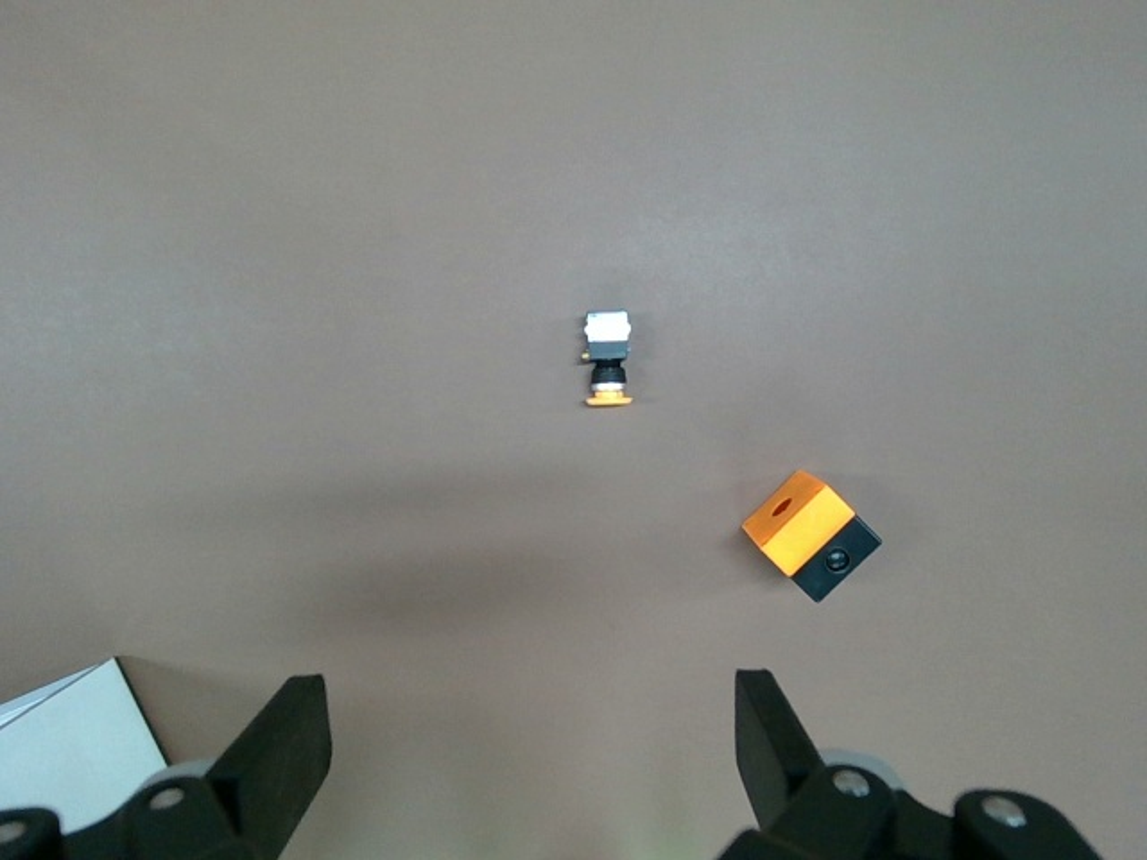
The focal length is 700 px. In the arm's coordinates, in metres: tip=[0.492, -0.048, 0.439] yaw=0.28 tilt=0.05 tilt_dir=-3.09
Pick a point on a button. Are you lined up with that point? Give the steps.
Button: at (610, 359)
Going straight down, the gripper lands at: (584, 447)
Error right in the picture ≈ 0.022 m
Error up in the picture ≈ 0.077 m
Picture right, in the arm's axes = (cos(yaw), sin(yaw)) = (cos(0.28), sin(0.28)) = (0.961, 0.276)
Picture up, in the arm's axes = (-sin(yaw), cos(yaw)) = (-0.276, 0.961)
Move = error right · picture right + error up · picture up = 0.022 · (0.961, 0.276) + 0.077 · (-0.276, 0.961) = (0.000, 0.080) m
New position = tip + move = (0.492, -0.048) + (0.000, 0.080) = (0.492, 0.032) m
Length of the move = √(0.000² + 0.080²) = 0.080 m
Lined up (within 0.02 m)? 0.080 ≥ 0.02, so no
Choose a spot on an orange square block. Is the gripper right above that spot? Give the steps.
Orange square block: at (807, 531)
Going straight down, the gripper lands at: (584, 447)
Error right in the picture ≈ 0.174 m
Error up in the picture ≈ -0.057 m
Picture right, in the arm's axes = (cos(yaw), sin(yaw)) = (cos(0.28), sin(0.28)) = (0.961, 0.276)
Picture up, in the arm's axes = (-sin(yaw), cos(yaw)) = (-0.276, 0.961)
Move = error right · picture right + error up · picture up = 0.174 · (0.961, 0.276) + (-0.057) · (-0.276, 0.961) = (0.183, -0.007) m
New position = tip + move = (0.492, -0.048) + (0.183, -0.007) = (0.675, -0.055) m
Length of the move = √(0.183² + (-0.007)²) = 0.183 m
Lined up (within 0.02 m)? 0.183 ≥ 0.02, so no
